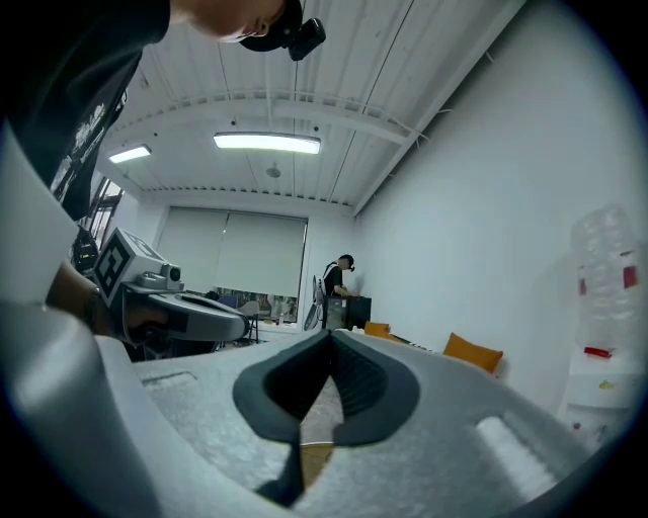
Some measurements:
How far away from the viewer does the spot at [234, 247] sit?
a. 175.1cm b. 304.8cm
b
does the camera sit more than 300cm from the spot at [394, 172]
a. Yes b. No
b
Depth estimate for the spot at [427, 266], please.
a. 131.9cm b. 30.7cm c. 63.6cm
a
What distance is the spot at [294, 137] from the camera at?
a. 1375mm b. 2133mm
a
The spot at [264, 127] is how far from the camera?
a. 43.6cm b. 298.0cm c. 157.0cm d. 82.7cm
c
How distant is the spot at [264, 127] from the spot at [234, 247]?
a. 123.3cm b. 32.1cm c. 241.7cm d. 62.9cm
c
